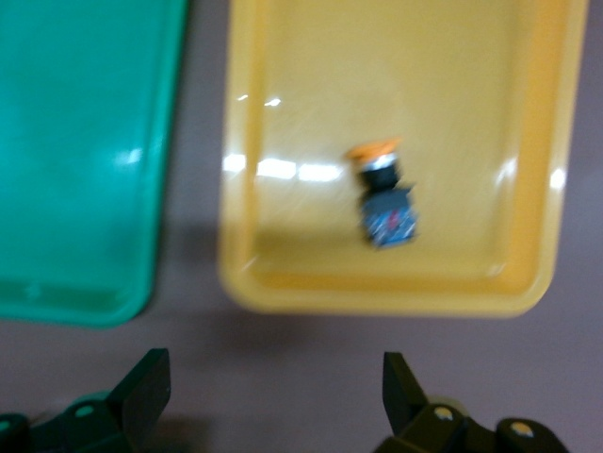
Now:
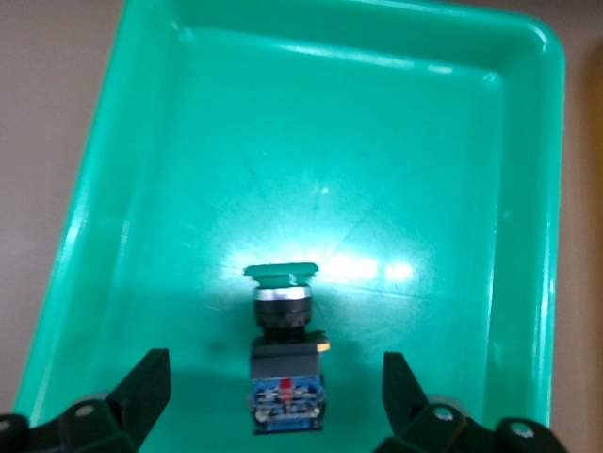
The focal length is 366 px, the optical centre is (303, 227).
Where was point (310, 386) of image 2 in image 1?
moved
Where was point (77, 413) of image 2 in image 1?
on the gripper
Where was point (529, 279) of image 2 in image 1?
[161, 70]
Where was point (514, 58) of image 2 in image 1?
out of view
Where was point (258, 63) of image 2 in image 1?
out of view
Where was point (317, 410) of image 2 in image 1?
moved
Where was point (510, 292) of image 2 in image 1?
[156, 83]
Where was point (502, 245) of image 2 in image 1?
[158, 49]
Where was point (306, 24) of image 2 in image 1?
out of view
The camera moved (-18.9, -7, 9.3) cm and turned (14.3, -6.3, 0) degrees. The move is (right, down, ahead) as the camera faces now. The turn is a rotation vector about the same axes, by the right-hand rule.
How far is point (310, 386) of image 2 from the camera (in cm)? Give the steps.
Same point in image 1: it moved, so can't triangulate
Depth ≈ 16.8 cm
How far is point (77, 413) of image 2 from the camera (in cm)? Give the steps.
Same point in image 1: it moves with the camera, so can't triangulate
Depth ≈ 10.3 cm
